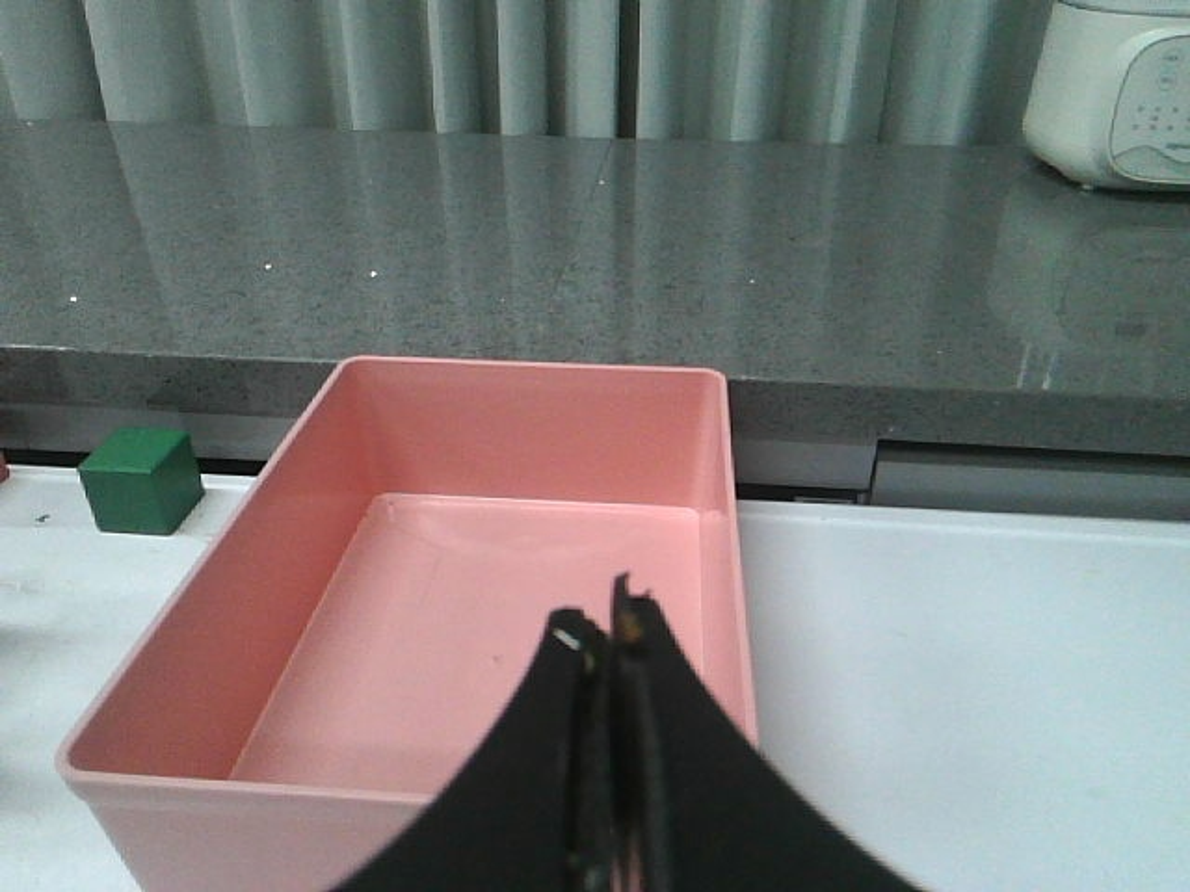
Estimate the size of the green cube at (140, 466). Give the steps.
Actual size: about 6.8 cm
Edge pixels: (140, 428), (140, 532)
Apparent size = 532 - 428 = 104 px
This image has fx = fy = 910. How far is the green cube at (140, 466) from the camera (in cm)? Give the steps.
Depth = focal length * actual size / apparent size = 910 * 6.8 / 104 = 59.5 cm
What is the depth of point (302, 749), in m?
0.44
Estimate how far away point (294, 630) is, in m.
0.49
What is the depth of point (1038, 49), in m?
1.05
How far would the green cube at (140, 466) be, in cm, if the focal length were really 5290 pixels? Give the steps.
Depth = focal length * actual size / apparent size = 5290 * 6.8 / 104 = 345.9 cm
